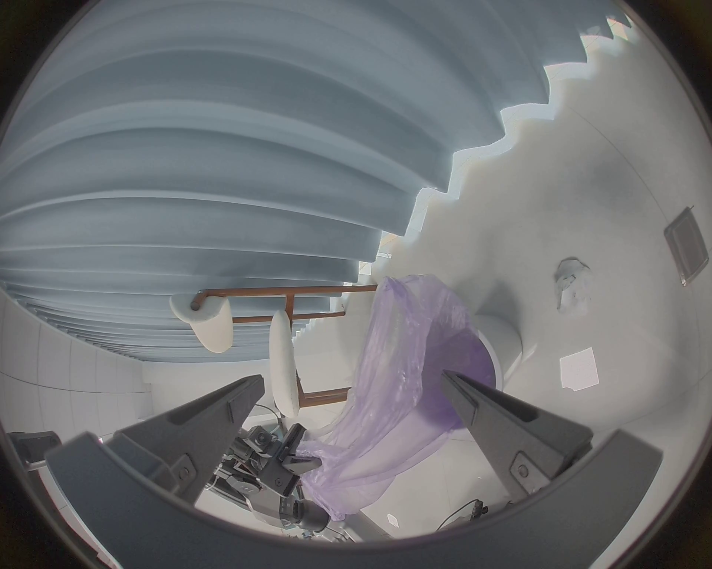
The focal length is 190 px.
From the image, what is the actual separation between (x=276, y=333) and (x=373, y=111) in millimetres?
672

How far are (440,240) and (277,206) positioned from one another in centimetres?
48.4

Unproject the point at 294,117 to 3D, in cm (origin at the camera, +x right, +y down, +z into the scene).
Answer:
(-10.6, -29.3, 26.2)

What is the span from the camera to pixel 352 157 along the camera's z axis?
429 mm

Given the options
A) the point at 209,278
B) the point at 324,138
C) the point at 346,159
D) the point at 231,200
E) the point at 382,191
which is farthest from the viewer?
the point at 209,278

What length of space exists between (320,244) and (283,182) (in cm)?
28.0

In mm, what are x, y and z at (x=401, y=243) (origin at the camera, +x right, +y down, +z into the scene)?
(180, -164, 730)

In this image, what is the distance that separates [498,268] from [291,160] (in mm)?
572

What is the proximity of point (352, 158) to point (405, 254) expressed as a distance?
0.40 m

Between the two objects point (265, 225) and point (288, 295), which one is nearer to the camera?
point (265, 225)

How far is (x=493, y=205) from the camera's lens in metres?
0.42

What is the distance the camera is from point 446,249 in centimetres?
55.5

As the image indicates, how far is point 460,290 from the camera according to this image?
512mm

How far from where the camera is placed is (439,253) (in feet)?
1.90

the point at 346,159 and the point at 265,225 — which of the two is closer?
the point at 346,159

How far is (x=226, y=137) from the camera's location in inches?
12.06

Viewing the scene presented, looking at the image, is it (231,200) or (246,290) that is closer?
(231,200)

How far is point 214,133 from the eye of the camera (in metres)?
0.29

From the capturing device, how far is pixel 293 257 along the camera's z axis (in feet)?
2.44

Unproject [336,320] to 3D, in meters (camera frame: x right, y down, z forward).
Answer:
(-0.118, 0.226, 1.215)

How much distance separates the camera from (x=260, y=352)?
103.12 inches

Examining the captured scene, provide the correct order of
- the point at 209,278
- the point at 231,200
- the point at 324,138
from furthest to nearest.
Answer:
the point at 209,278 → the point at 231,200 → the point at 324,138

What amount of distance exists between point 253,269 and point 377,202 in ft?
1.71
